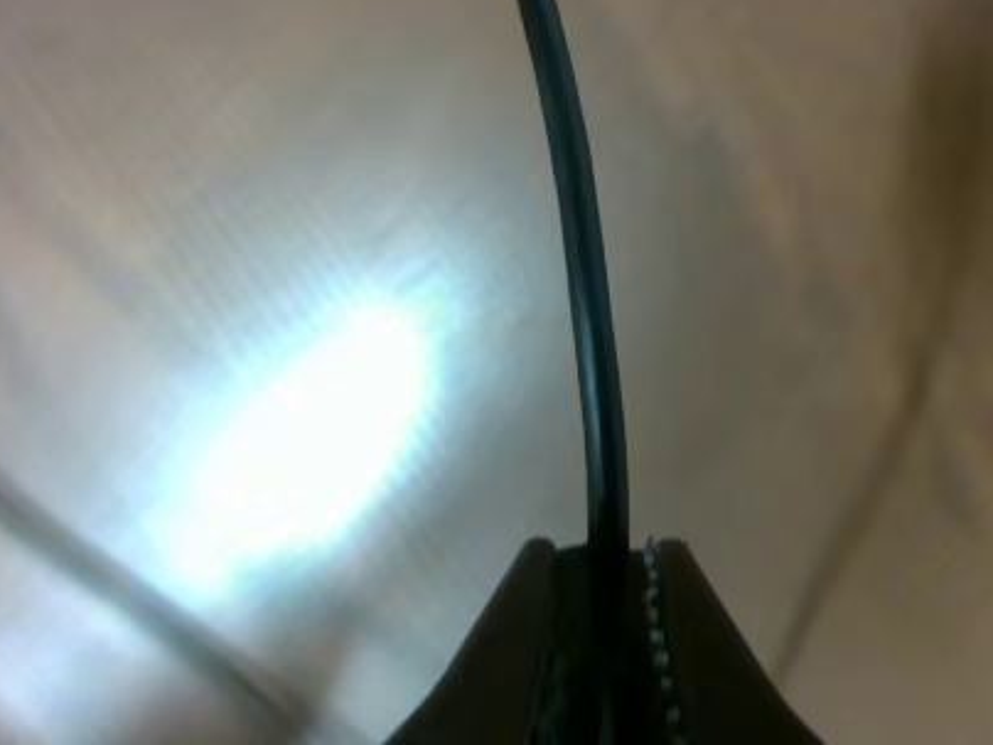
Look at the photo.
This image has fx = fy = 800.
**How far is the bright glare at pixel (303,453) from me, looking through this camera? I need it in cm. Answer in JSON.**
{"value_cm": 27.9}

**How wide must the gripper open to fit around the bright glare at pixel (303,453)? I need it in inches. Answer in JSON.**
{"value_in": 2.1}

